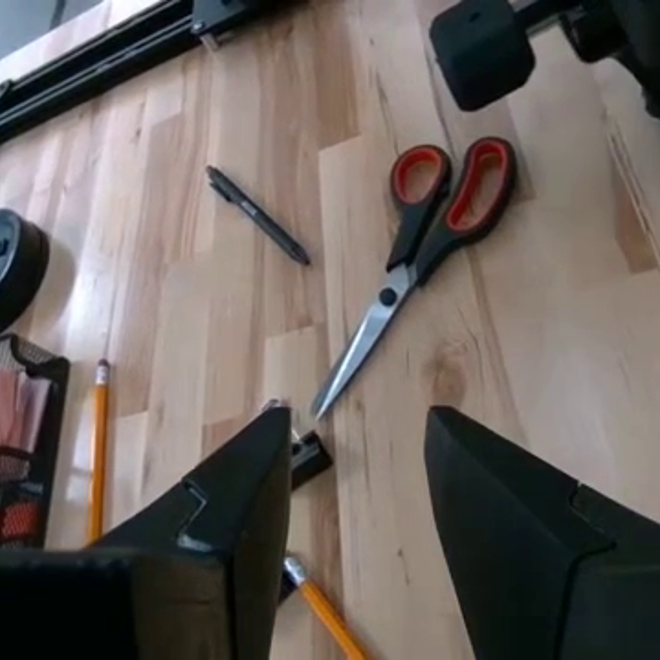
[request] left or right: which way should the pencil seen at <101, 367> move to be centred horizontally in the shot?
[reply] Right
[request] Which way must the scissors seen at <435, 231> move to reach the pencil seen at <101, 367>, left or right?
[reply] Left
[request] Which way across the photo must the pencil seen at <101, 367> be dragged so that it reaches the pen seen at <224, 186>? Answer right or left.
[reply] Right
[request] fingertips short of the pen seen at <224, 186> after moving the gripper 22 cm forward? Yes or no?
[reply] Yes
